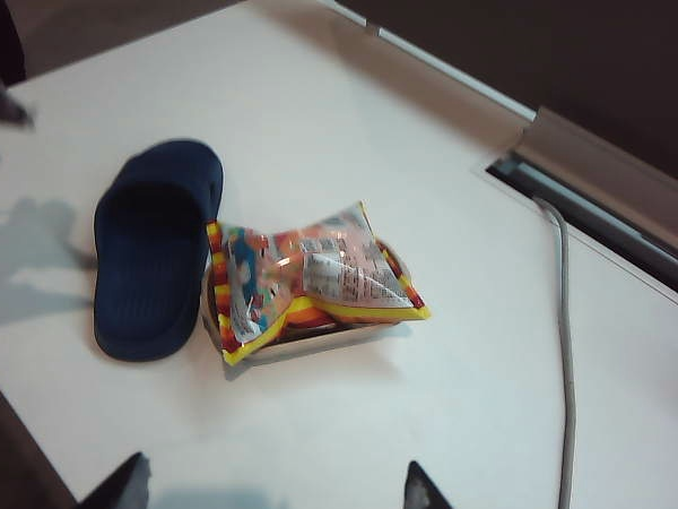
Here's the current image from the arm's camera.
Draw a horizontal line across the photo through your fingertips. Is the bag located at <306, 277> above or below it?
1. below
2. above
2.
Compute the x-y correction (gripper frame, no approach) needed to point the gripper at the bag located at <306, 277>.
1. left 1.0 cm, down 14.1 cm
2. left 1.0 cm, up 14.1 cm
1.
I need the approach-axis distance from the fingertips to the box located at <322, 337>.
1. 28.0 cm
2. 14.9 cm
1.
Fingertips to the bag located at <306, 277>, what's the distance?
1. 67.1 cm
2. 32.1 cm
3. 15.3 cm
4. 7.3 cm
2.
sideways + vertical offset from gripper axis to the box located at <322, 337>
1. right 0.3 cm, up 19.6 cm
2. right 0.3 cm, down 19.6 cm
2.
